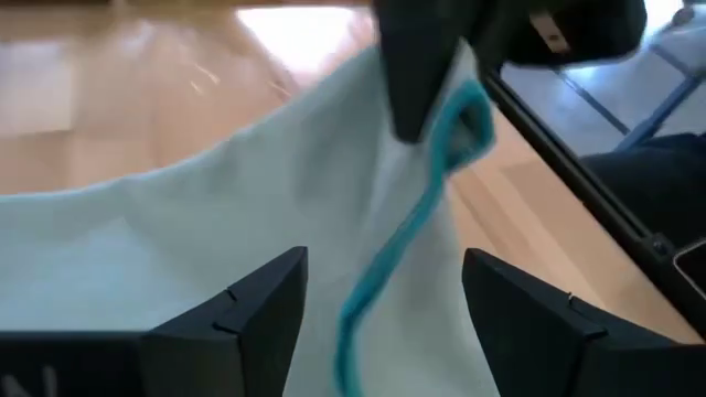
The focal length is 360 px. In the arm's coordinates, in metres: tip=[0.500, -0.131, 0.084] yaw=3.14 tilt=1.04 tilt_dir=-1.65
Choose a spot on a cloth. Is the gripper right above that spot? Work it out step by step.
Cloth: at (124, 248)
Spot straight below the gripper: (356, 347)
Offset right in the image ≈ -0.125 m
Offset up in the image ≈ 0.046 m
Image right, in the arm's axes = (cos(yaw), sin(yaw)) = (cos(3.14), sin(3.14)) = (-1.000, 0.002)
Image up, in the arm's axes = (-sin(yaw), cos(yaw)) = (-0.002, -1.000)
Move = offset right * image right + offset up * image up = -0.125 * (-1.000, 0.002) + 0.046 * (-0.002, -1.000) = (0.125, -0.046) m
Goal = tip + move = (0.500, -0.131) + (0.125, -0.046) = (0.625, -0.177) m
Distance to move = sqrt(0.125^2 + (-0.046)^2) = 0.133 m
Lined up (within 0.02 m)? 0.133 >= 0.02, so no
